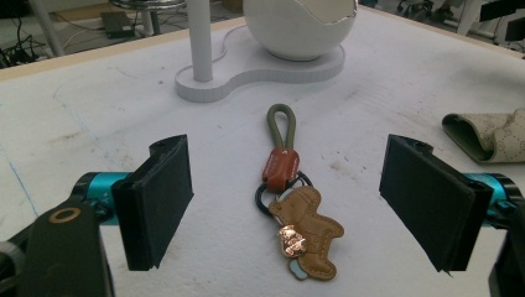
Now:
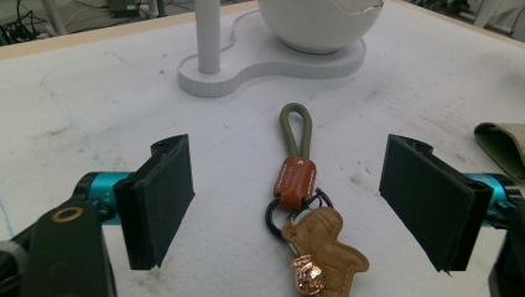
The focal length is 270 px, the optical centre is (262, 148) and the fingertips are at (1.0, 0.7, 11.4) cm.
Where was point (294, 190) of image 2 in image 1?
[280, 175]
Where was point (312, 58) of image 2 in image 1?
[296, 65]
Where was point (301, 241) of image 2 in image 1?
[285, 215]
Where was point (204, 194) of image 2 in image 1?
[202, 183]
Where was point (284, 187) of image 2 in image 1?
[270, 173]
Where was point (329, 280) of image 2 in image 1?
[310, 245]
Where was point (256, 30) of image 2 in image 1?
[245, 42]
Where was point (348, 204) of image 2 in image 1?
[328, 186]
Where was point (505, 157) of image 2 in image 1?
[469, 143]
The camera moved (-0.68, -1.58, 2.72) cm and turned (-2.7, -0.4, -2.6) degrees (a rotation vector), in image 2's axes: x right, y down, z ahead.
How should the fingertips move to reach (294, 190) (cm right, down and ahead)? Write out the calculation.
In image 1: (280, 175)
Lens distortion: small
Without the rotation = (280, 175) rotated by (2.7, 0.4, 2.6) degrees = (281, 163)
Parallax in y = 163 − 190 = -27 px
Pixels from centre = 163 − 148 = 15 px
Depth = (focal length × move down − pixels from centre × move ahead) ÷ parallax = (270 × (-1.58) − 15 × 2.72) ÷ (-27) = (-426.6 − 40.8) ÷ (-27) = -467.4 ÷ (-27) = 17.3 cm
Right of the camera = (x − centre x) × depth ÷ focal length = (294 − 262) × 17.3 ÷ 270 = 2.1 cm
Down from the camera = (y − centre y) × depth ÷ focal length = (190 − 148) × 17.3 ÷ 270 = 2.7 cm
From the fingertips = (right, down, depth) − fingertips = (2.1, 2.7, 17.3) − (1.0, 0.7, 11.4) = (1.1, 2.0, 5.9) cm
If I closed now, would that point be between the fingertips? no
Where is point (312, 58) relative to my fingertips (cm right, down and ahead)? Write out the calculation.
In image 1: (296, 65)
Lens distortion: small
Without the rotation = (296, 65) rotated by (2.7, 0.4, 2.6) degrees = (303, 52)
Parallax in x = 303 − 312 = -9 px, too small to triangulate
Depth ≈ 29.6 cm
Right of the camera = (x − centre x) × depth ÷ focal length = (312 − 262) × 29.6 ÷ 270 = 5.5 cm
Down from the camera = (y − centre y) × depth ÷ focal length = (58 − 148) × 29.6 ÷ 270 = -9.9 cm
From the fingertips = (right, down, depth) − fingertips = (5.5, -9.9, 29.6) − (1.0, 0.7, 11.4) = (4.5, -10.6, 18.2) cm
If I closed now, would that point be between the fingertips? no
